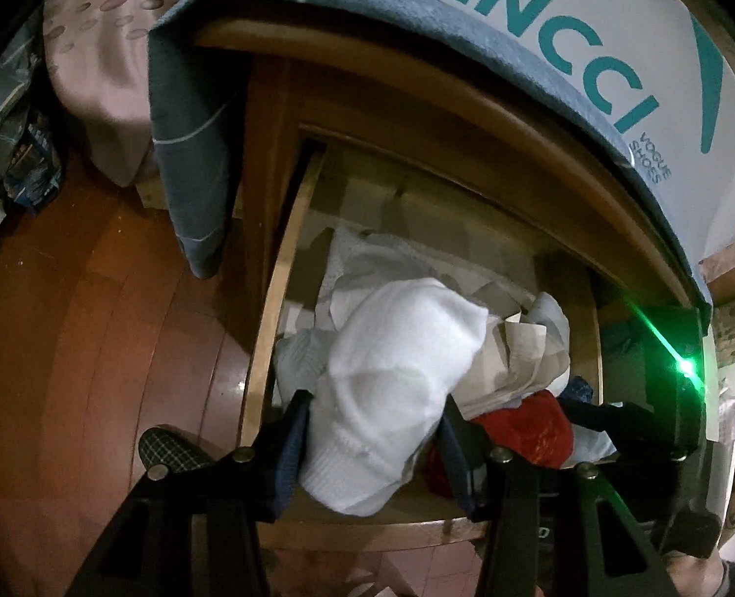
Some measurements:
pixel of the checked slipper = (166, 448)
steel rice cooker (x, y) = Steel rice cooker not visible
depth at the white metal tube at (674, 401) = No white metal tube in this image
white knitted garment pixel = (401, 355)
